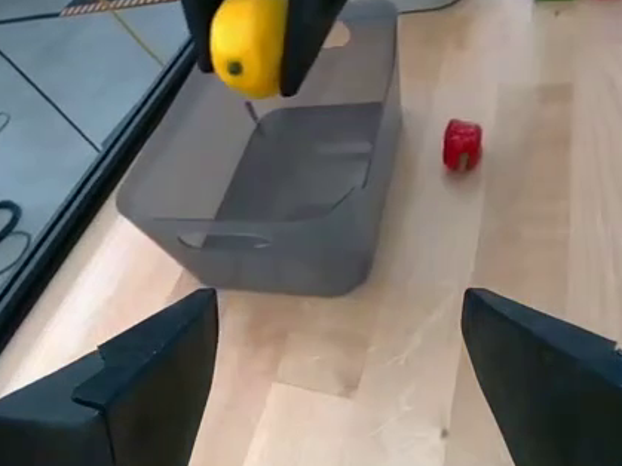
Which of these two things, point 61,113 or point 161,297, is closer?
point 161,297

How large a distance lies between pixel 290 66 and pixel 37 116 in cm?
258.1

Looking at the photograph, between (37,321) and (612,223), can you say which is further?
(37,321)

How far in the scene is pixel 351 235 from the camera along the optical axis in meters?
0.25

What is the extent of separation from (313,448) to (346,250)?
10.1cm

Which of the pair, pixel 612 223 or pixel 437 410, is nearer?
pixel 437 410

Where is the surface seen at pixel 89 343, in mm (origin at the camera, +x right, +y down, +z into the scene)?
(-148, 74, 317)

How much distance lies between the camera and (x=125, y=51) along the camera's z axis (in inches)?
100.82

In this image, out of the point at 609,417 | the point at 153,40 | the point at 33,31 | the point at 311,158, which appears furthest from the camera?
the point at 33,31

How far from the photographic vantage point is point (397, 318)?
0.27 meters

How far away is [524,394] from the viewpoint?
0.08m

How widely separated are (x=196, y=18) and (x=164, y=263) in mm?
176

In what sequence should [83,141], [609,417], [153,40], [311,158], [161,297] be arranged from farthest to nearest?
[153,40], [83,141], [311,158], [161,297], [609,417]

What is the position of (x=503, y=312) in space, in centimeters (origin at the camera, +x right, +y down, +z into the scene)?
(3.6, 1.5, 9.1)

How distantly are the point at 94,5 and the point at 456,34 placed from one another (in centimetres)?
343.8

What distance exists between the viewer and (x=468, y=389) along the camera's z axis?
0.23m

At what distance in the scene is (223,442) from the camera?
252 mm

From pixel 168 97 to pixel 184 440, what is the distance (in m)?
0.44

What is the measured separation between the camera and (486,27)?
41.1 cm

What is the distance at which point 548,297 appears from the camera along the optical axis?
0.829 feet

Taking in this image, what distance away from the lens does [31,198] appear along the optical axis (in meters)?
1.91

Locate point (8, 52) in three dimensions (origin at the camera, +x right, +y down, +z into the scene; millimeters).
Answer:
(-1960, -1167, 3046)

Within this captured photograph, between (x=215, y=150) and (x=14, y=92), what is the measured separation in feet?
9.32
